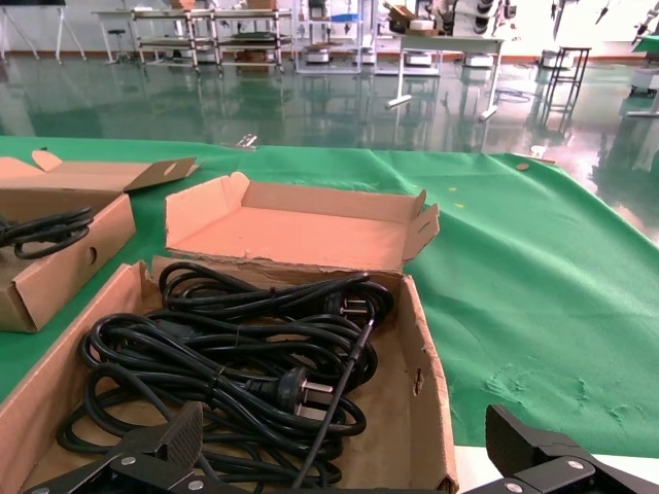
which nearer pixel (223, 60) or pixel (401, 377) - Pixel (401, 377).
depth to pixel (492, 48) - 2.74 meters.
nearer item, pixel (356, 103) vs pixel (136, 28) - Pixel (356, 103).
